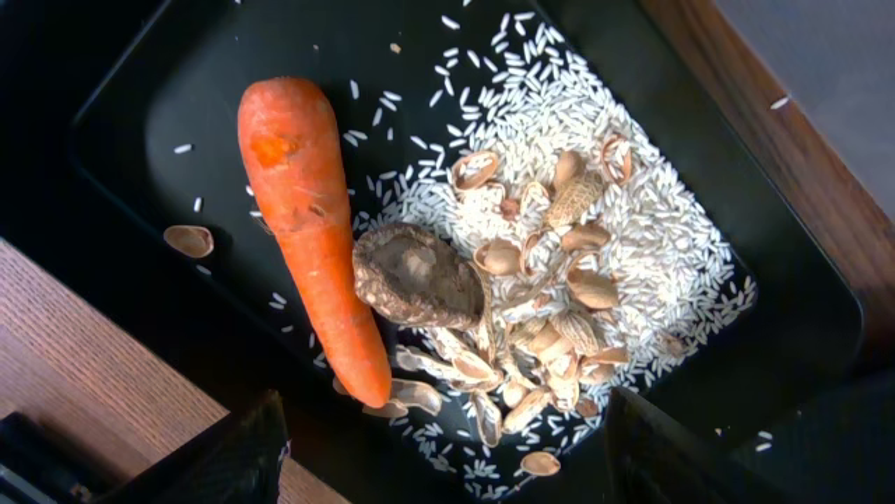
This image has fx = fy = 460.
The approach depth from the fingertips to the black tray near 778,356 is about 2.8 in.
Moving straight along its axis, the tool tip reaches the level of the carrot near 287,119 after 3.0 in.
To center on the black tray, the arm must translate right.
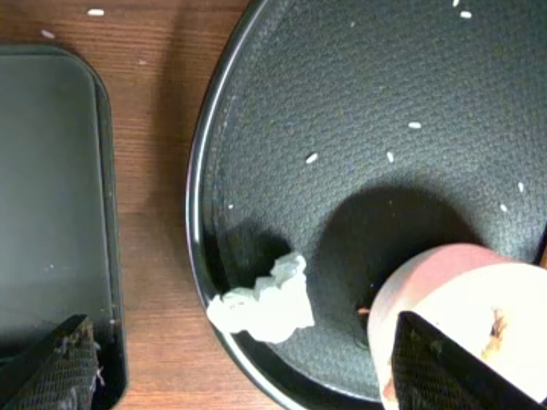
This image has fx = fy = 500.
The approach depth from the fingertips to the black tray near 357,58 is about 6.9 in.
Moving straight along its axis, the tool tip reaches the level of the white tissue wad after 5.0 in.
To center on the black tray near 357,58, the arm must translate right.
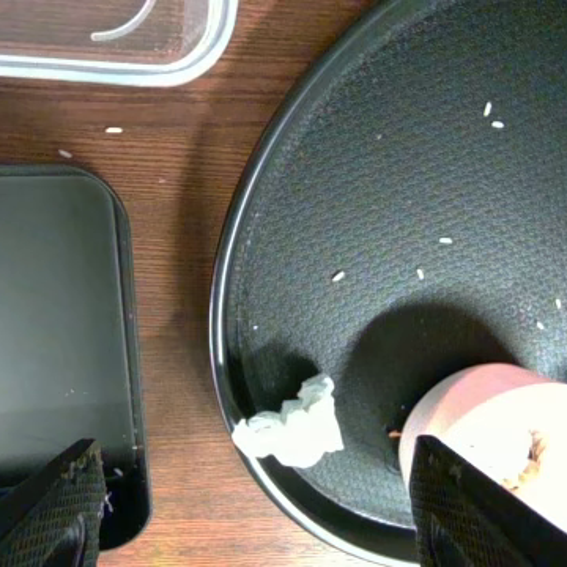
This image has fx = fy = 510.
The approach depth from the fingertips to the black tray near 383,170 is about 6.9 in.
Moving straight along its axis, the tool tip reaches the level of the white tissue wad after 5.0 in.
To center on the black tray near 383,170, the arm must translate right.
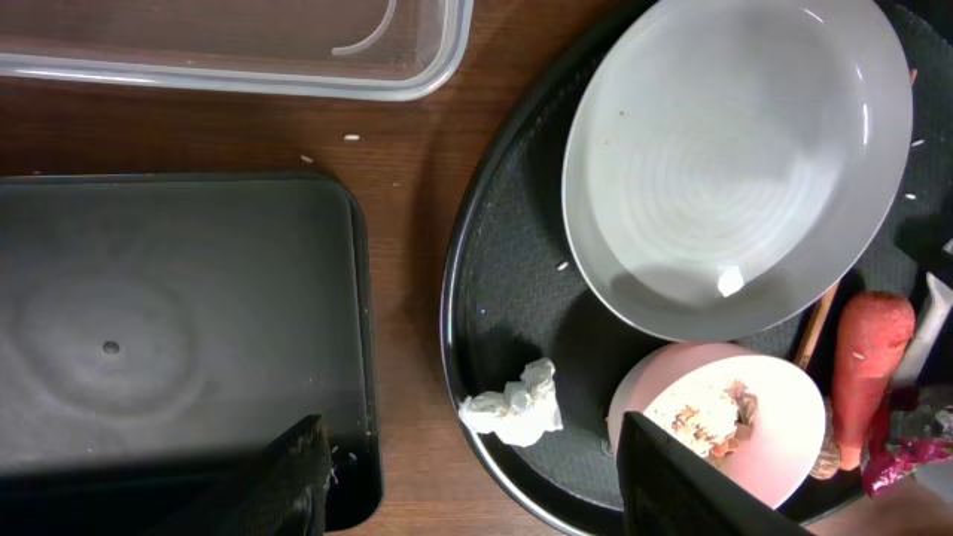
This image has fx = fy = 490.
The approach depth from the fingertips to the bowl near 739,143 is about 7.3 in.
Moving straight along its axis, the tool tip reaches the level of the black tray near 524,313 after 6.3 in.
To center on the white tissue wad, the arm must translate right.
